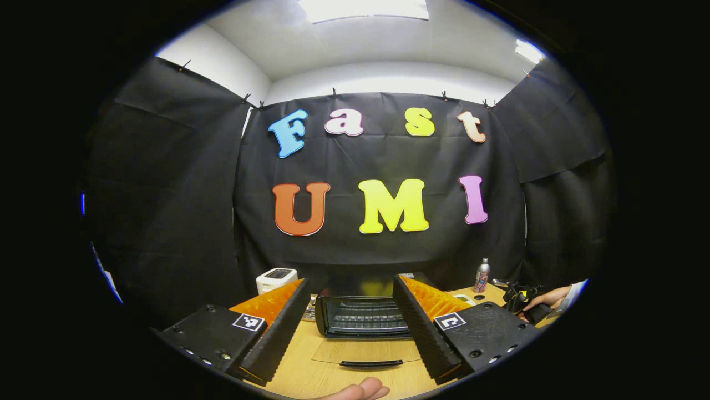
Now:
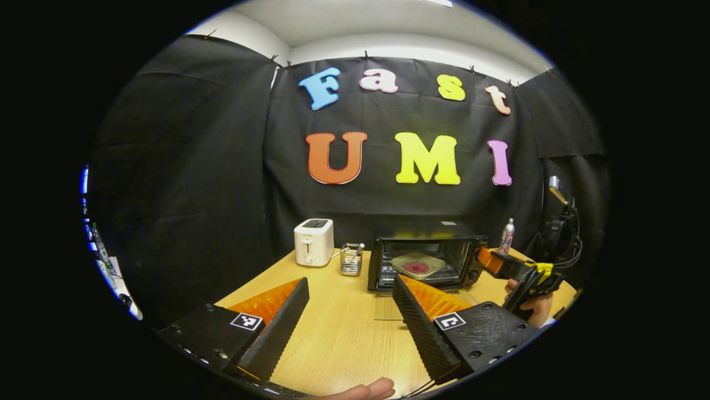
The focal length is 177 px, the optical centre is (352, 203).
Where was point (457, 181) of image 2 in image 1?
[425, 226]
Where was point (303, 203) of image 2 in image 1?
[271, 252]
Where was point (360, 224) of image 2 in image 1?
[325, 273]
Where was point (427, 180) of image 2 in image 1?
[392, 228]
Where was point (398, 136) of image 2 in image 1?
[362, 185]
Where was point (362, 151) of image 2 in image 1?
[325, 203]
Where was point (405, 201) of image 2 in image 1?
[370, 251]
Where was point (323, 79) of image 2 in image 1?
[290, 123]
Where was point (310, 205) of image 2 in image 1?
[277, 254]
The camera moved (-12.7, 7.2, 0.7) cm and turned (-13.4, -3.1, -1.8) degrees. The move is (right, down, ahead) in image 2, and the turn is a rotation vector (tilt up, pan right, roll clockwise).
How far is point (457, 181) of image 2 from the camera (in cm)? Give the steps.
Same point in image 1: (425, 226)
Lens distortion: too large to triangulate
Estimated depth ≈ 74.8 cm
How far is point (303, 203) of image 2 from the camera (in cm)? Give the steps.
Same point in image 1: (271, 252)
Lens distortion: too large to triangulate
Estimated depth ≈ 85.7 cm
